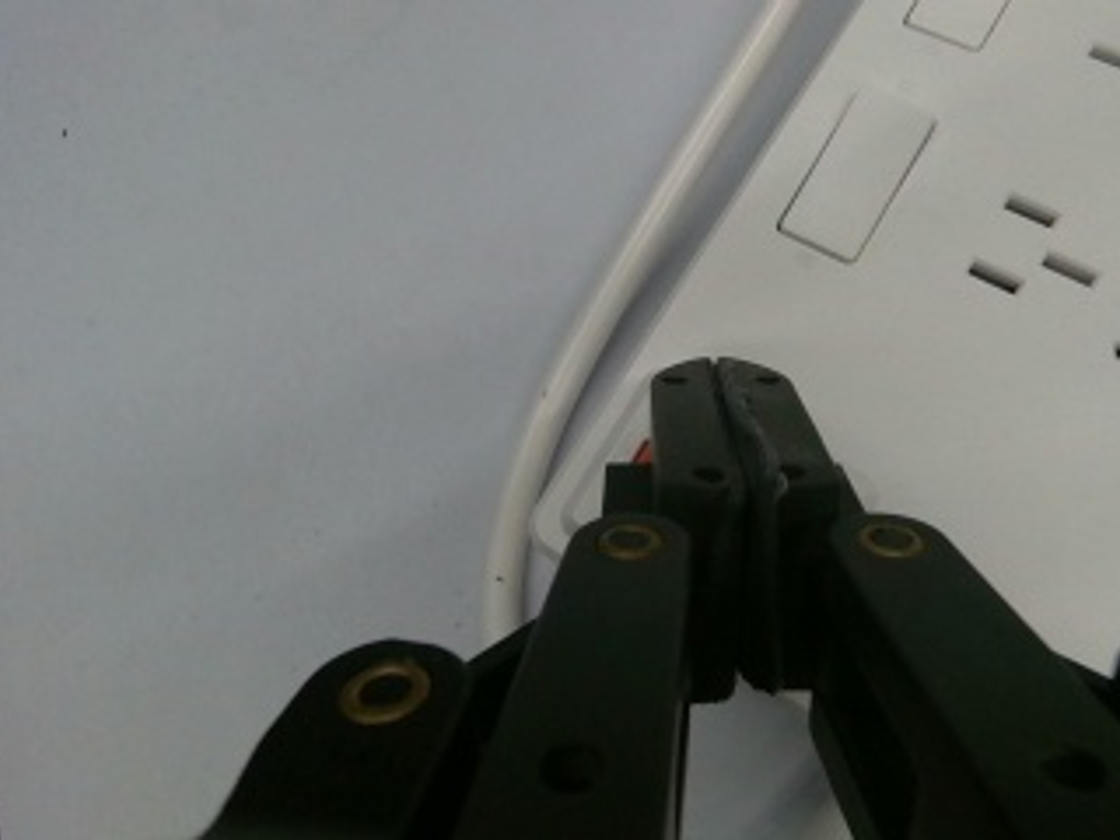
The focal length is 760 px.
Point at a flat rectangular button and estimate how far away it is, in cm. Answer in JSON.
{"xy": [859, 173], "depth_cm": 12.3}
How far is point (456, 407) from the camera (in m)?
0.148
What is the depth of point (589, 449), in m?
0.109
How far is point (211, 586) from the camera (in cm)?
14.5
